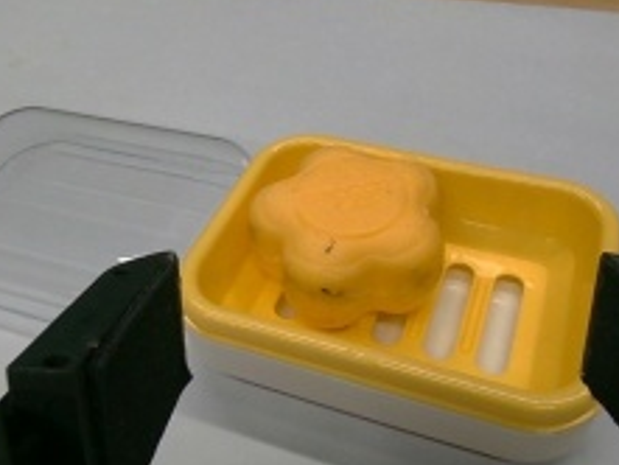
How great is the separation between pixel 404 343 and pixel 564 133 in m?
0.144

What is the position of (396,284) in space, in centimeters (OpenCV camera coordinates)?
(2.6, 1.6, 18.0)

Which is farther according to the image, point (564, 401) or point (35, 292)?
point (35, 292)

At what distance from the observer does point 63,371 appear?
2.56 inches

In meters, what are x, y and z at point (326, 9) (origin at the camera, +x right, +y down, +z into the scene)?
(0.011, -0.133, 0.374)

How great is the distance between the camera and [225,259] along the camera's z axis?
20.4 cm

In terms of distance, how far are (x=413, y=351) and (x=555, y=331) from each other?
0.047 m

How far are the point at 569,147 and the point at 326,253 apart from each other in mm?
154

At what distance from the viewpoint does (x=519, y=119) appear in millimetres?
288

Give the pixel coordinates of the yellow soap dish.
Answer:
(399, 340)

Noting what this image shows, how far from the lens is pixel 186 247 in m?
0.246

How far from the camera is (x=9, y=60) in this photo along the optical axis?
0.362m

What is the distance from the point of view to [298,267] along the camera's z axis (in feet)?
0.586

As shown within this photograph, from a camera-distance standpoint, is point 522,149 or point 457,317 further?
point 522,149

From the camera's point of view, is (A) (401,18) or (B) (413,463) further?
(A) (401,18)

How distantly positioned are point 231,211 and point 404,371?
0.083 metres

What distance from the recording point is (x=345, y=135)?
28.9 centimetres

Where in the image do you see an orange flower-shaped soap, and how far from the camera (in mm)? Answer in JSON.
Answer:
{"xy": [343, 233], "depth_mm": 181}

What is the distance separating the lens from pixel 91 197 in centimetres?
27.3
